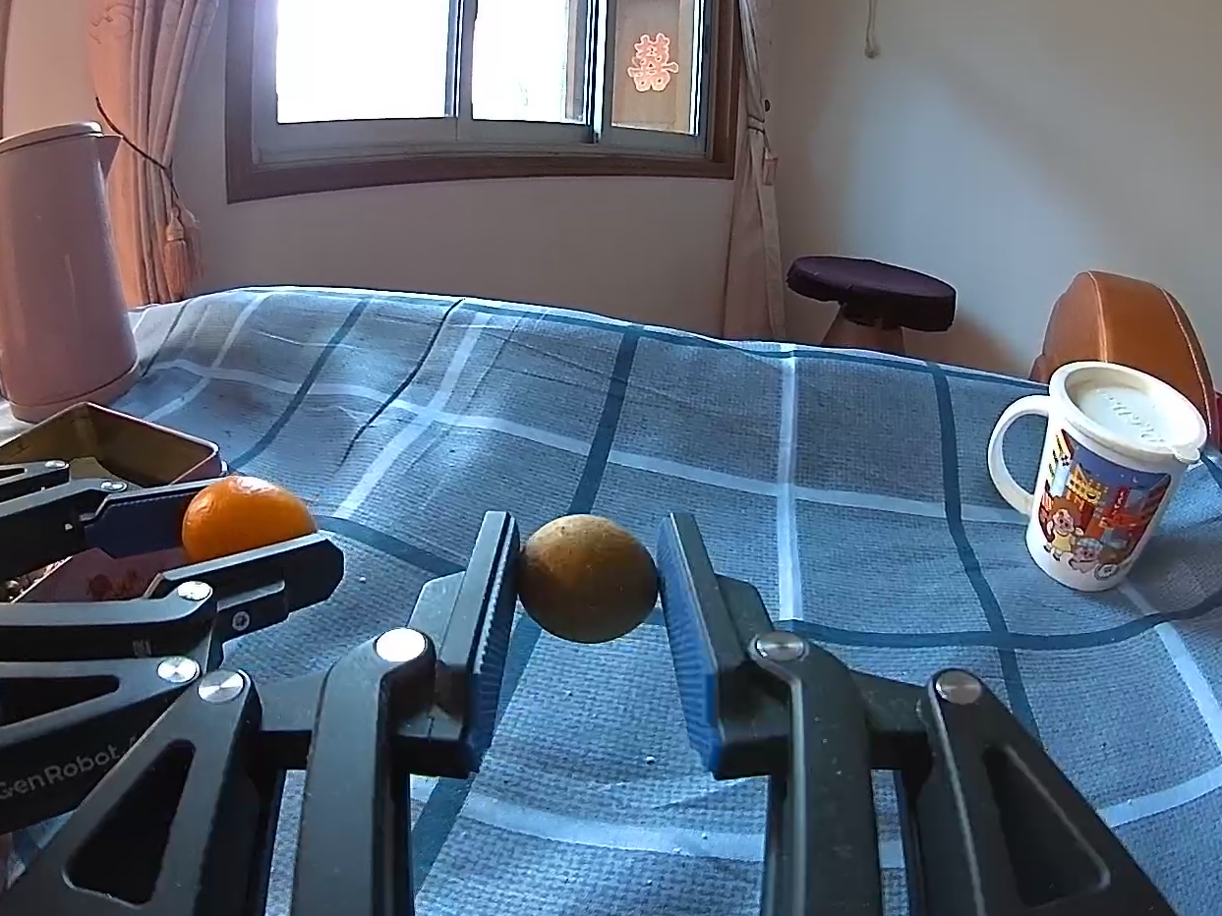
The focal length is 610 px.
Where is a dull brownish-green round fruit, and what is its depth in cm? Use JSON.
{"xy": [584, 577], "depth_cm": 10.7}
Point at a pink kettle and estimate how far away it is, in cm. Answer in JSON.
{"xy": [82, 319], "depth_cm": 35.4}
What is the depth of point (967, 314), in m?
1.974
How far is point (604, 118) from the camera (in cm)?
176.7
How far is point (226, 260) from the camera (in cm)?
105.7
